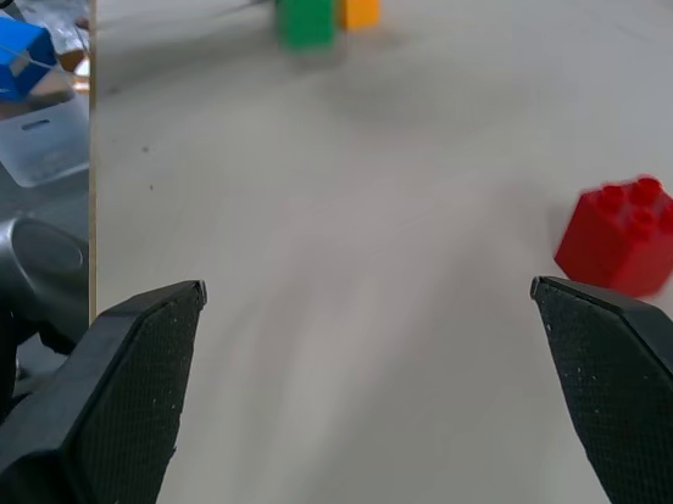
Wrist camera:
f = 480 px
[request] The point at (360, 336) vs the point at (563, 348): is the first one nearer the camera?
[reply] no
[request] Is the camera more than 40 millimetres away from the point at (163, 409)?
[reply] yes
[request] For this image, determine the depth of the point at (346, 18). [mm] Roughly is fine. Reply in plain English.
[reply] Relative to the camera, the point at (346, 18) sits at a depth of 361 millimetres.
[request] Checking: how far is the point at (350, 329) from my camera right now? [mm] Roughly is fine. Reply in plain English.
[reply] The camera is separated from the point at (350, 329) by 194 millimetres.
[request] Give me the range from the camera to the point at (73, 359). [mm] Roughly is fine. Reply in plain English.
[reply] Judging by eye, the point at (73, 359) is 67 millimetres from the camera.
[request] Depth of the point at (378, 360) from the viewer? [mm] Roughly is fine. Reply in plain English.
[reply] In this image, the depth of the point at (378, 360) is roughly 183 millimetres.
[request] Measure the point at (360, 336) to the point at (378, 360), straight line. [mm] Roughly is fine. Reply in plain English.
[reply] Measured in 3D, the distance from the point at (360, 336) to the point at (378, 360) is 13 millimetres.
